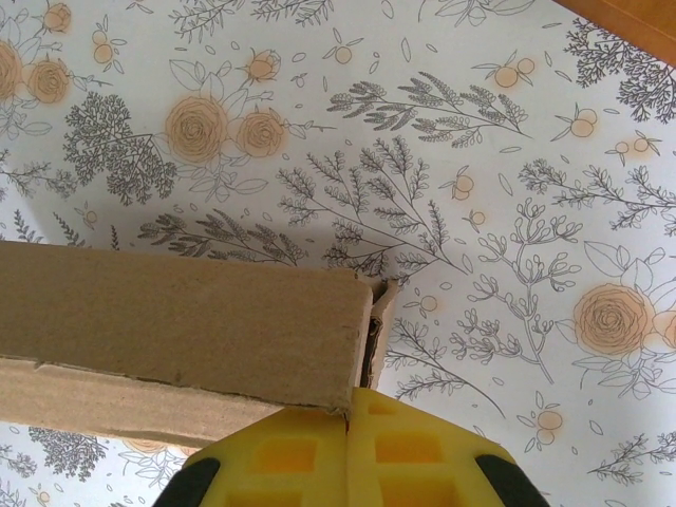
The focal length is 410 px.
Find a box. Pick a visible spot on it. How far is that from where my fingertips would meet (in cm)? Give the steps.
Where the fingertips would meet: pixel (346, 410), depth ≈ 9.3 cm
Box: pixel (176, 351), depth ≈ 8.4 cm
Forward = object depth − fingertip depth = 8.4 − 9.3 = -0.9 cm
Right of the fingertips ≈ -3.5 cm
Down from the fingertips ≈ -1.5 cm
Total distance = √(forward² + right² + down²) = √((-0.9)² + (-3.5)² + (-1.5)²) = 3.9 cm
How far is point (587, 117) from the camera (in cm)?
21.5
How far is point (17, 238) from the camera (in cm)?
27.5
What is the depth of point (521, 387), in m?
0.231
